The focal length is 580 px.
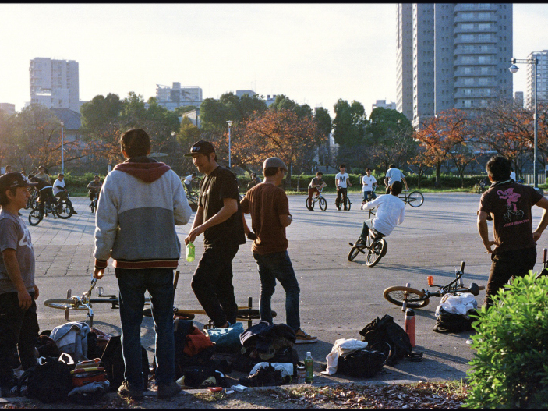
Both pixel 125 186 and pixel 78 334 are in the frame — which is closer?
pixel 125 186

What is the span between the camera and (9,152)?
184ft

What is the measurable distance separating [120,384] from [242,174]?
70.4 meters

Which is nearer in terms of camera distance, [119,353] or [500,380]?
[500,380]

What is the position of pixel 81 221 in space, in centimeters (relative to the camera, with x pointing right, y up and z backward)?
(-687, -56, -2076)

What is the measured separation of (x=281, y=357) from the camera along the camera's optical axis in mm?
4839

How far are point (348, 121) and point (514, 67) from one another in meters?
44.7

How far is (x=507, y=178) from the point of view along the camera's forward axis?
5681mm

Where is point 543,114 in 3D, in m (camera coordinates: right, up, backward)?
(22.52, 7.62, -47.94)

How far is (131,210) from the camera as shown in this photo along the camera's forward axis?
3962 millimetres

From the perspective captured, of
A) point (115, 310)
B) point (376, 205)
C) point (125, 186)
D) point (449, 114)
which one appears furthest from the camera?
point (449, 114)

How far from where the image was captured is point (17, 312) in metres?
4.44

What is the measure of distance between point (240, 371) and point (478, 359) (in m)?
2.15

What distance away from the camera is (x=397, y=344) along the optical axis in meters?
5.15

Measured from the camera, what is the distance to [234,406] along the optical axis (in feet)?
12.9

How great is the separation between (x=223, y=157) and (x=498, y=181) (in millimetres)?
52983

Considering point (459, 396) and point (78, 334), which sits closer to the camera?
point (459, 396)

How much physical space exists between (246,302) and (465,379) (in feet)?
11.6

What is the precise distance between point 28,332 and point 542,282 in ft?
12.4

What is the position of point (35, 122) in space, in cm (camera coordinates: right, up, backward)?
(-2496, 873, -6099)

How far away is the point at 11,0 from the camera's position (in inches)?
112

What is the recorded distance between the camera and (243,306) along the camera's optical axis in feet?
23.9

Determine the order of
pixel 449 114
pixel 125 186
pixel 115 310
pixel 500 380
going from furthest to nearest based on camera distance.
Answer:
pixel 449 114 > pixel 115 310 > pixel 125 186 > pixel 500 380
